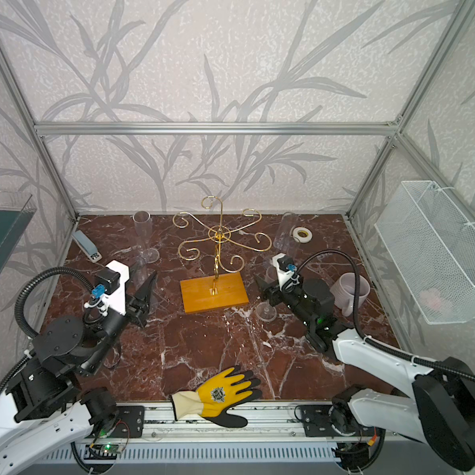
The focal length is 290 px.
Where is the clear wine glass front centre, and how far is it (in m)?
(283, 242), 1.001 m
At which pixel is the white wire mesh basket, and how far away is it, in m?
(454, 271), 0.637 m
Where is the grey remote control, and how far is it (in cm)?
(90, 250), 106.0 cm
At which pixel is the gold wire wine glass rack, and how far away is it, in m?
(187, 252), 1.108 m
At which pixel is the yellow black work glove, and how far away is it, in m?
(213, 402), 0.756 m
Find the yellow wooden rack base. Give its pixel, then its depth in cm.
(199, 294), 97.7 cm
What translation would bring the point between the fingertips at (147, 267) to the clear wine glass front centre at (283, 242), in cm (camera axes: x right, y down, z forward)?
38.9, -4.5, 42.3
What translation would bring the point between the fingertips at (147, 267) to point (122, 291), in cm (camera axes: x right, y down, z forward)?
-2.1, 2.7, -10.6
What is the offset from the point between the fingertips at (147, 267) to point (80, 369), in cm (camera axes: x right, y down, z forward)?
-9.1, 15.6, -10.4
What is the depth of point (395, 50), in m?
0.814
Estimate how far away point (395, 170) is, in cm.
101.9
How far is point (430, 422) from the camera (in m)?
0.436
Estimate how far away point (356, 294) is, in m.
0.643
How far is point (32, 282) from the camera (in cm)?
36.4
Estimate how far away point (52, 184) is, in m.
1.110
